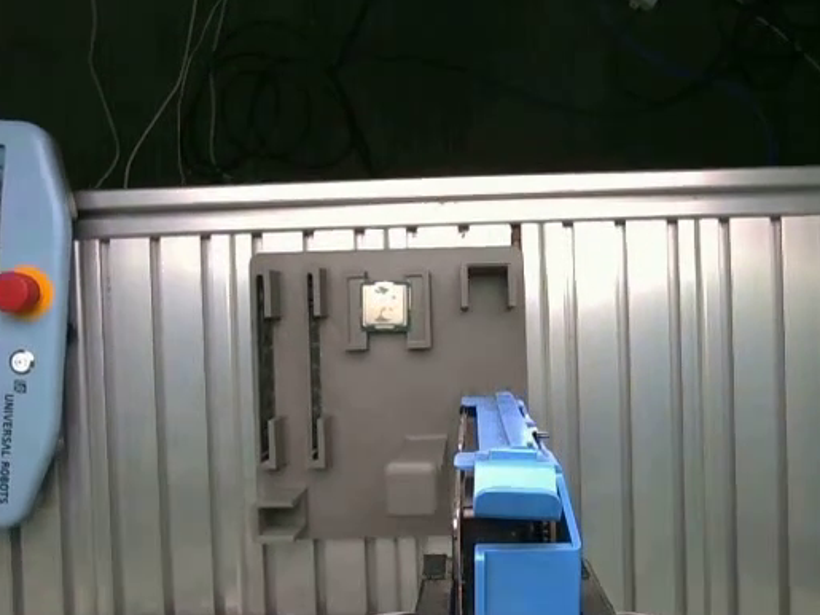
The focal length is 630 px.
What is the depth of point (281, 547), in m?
0.487
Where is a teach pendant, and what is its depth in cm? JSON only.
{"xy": [3, 364], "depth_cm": 45.1}
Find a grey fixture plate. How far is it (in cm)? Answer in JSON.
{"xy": [386, 397], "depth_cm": 47.8}
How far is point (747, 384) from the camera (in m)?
0.483
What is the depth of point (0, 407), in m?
0.452
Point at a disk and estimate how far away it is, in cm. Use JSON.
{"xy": [516, 544], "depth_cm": 12.0}
